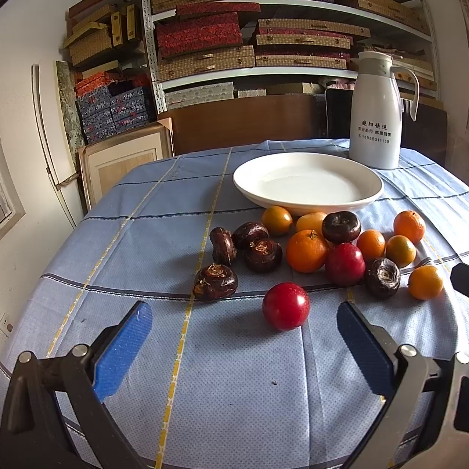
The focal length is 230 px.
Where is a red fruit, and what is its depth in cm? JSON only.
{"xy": [287, 306], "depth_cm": 16.5}
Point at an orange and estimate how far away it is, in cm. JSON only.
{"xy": [307, 249], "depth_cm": 21.3}
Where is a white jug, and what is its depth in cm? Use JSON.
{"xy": [376, 103], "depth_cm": 38.2}
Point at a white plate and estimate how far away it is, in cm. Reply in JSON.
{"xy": [305, 183], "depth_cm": 39.2}
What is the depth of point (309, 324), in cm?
18.1
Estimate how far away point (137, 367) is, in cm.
15.7
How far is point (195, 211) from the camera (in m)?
0.361
